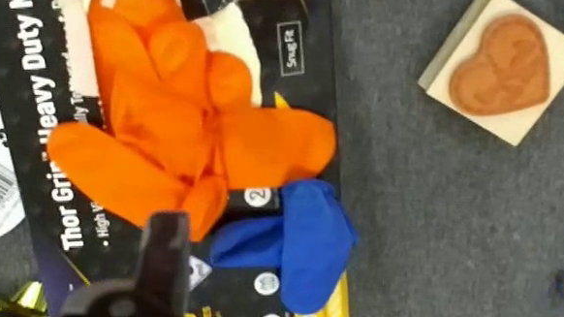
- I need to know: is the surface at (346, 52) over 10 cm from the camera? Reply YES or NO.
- YES
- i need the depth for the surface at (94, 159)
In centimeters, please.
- roughly 26.3 cm
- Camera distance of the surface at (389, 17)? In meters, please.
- roughly 0.315 m
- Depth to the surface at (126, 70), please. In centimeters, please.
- roughly 24.8 cm
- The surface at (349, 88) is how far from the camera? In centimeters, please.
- roughly 32.4 cm
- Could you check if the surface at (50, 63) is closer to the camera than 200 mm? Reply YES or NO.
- NO
